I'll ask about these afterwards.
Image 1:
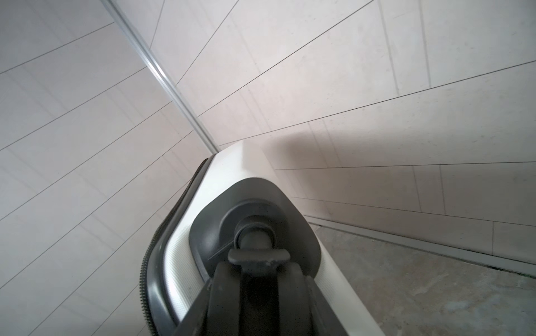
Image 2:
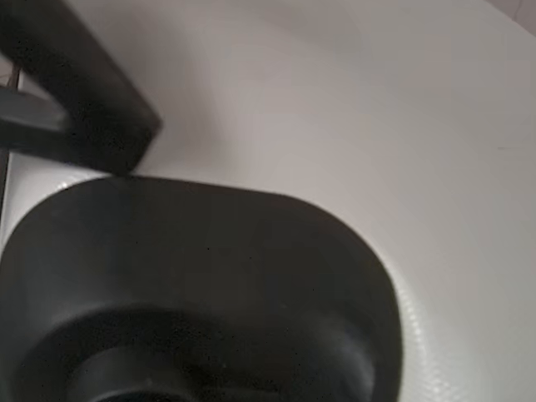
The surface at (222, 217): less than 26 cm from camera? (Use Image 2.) yep
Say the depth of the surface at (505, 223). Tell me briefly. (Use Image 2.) Estimated at 14.4 cm.
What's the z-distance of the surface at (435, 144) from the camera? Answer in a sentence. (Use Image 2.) The surface at (435, 144) sits about 16.2 cm away.
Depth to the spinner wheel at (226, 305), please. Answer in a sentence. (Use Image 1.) It's roughly 6.4 cm from the lens.
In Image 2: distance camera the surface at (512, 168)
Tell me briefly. Maybe 16.8 cm.
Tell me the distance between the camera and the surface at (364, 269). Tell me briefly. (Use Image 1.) Somewhere near 45.7 cm.
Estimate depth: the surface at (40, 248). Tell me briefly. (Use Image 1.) 52.3 cm from the camera.
